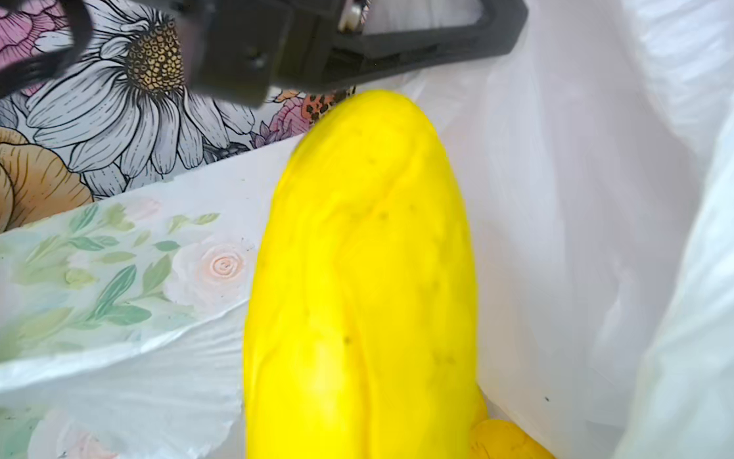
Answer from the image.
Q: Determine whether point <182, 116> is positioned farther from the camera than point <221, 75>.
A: yep
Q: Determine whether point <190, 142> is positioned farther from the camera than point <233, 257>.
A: yep
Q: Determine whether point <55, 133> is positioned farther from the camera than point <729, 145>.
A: yep
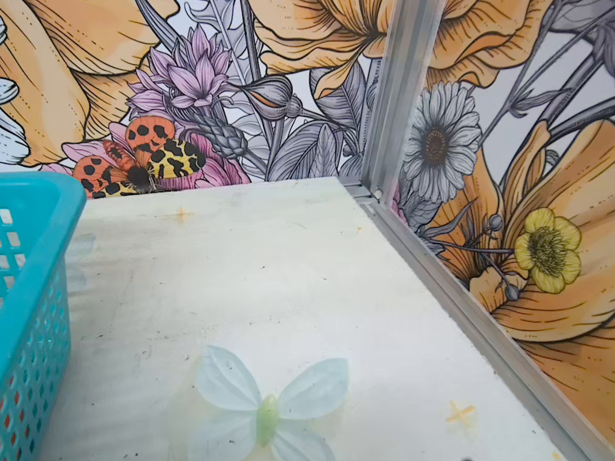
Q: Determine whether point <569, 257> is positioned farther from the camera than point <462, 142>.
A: nope
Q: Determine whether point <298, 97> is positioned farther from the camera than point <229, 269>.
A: yep
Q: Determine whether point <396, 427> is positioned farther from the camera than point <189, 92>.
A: nope
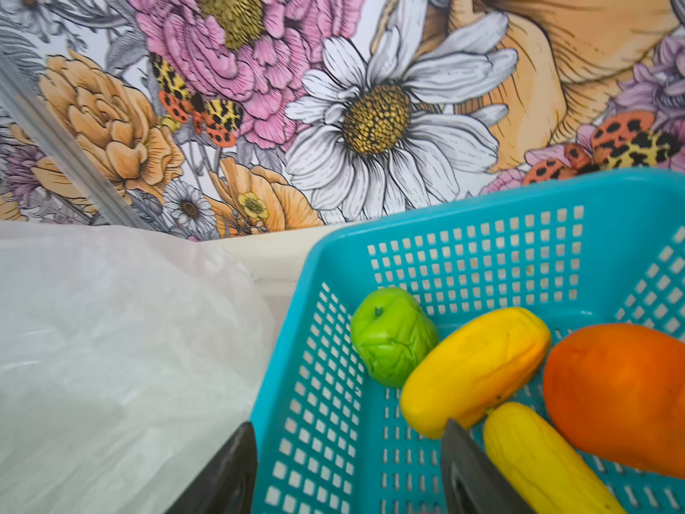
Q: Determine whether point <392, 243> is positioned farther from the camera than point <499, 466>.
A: yep
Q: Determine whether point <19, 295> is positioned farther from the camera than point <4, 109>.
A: nope
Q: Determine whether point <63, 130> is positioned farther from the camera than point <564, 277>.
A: yep
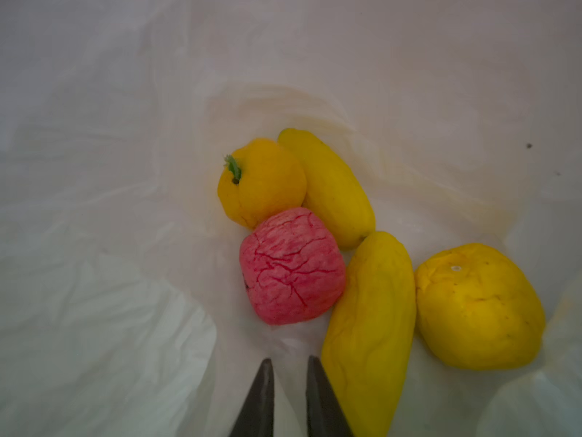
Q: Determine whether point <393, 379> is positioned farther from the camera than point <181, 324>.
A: nope
